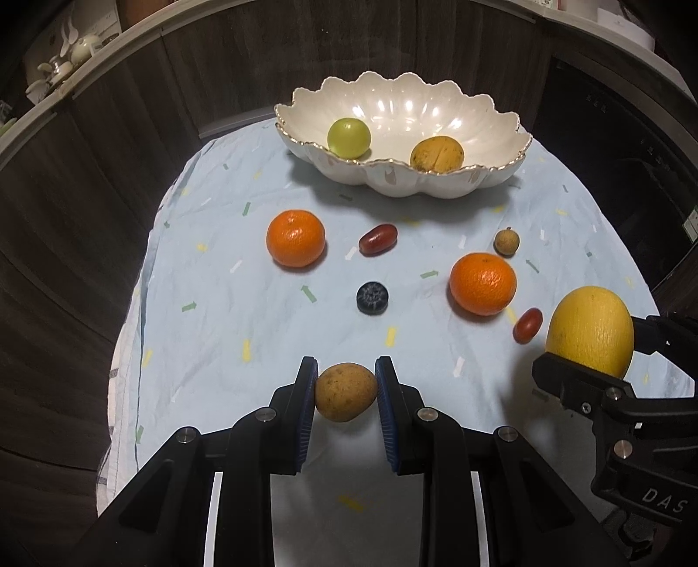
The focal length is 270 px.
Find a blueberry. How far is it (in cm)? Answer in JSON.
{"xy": [371, 296], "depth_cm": 17.6}
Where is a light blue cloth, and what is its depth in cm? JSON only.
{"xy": [204, 365], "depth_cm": 16.6}
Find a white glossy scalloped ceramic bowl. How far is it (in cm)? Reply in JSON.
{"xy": [403, 111], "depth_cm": 31.6}
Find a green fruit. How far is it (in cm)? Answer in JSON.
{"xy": [347, 136], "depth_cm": 24.1}
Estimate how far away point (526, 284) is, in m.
0.18
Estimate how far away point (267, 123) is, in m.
0.35
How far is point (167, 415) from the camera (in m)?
0.15
